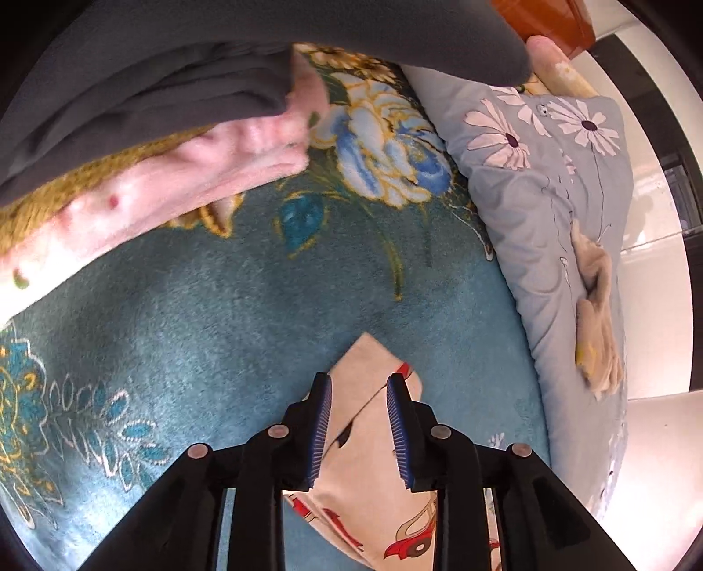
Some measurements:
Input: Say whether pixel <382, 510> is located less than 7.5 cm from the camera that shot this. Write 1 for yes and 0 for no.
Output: 0
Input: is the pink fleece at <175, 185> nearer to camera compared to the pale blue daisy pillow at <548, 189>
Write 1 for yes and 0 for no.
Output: 1
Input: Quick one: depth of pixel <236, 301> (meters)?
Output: 0.153 m
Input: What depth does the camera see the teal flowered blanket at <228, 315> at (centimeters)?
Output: 14.9 cm
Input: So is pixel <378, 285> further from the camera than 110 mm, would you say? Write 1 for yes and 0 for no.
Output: 1
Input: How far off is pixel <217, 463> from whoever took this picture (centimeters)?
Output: 6.4 cm
